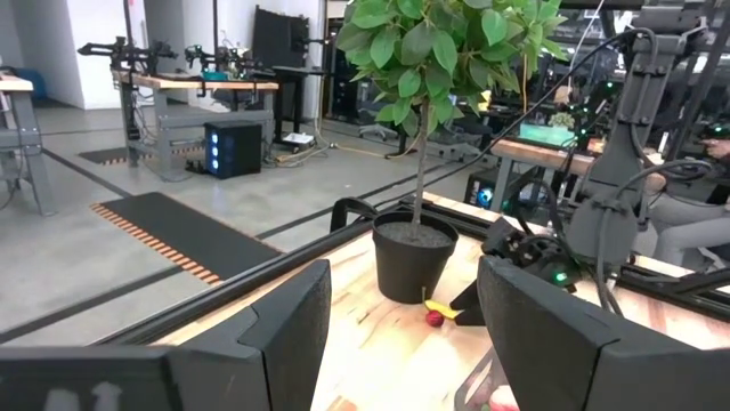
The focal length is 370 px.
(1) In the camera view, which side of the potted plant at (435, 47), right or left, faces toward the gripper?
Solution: left
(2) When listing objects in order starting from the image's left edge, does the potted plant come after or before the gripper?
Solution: after
